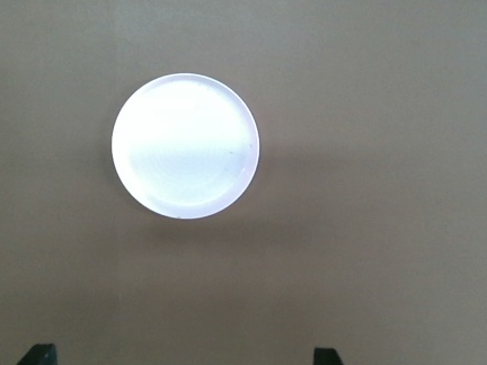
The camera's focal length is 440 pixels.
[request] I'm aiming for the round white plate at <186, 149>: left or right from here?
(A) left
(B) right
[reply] A
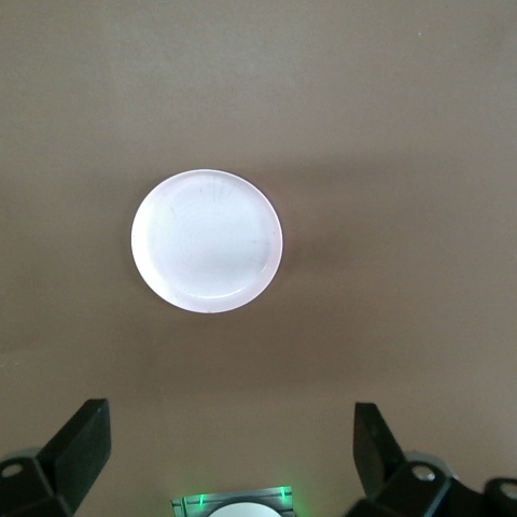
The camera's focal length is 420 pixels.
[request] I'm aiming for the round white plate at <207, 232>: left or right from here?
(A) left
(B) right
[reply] A
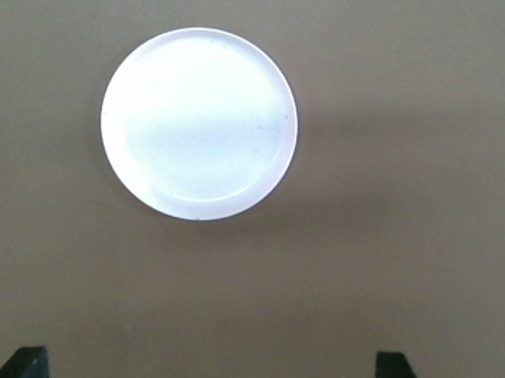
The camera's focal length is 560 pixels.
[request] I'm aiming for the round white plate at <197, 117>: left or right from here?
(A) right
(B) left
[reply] B
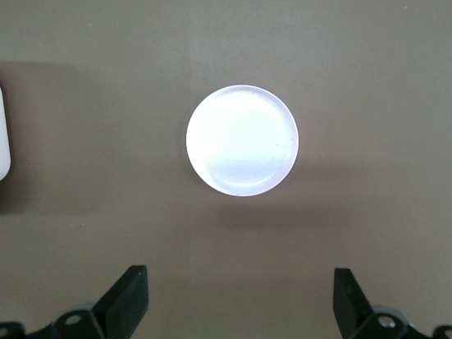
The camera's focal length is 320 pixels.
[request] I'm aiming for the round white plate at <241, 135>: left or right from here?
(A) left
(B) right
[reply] A
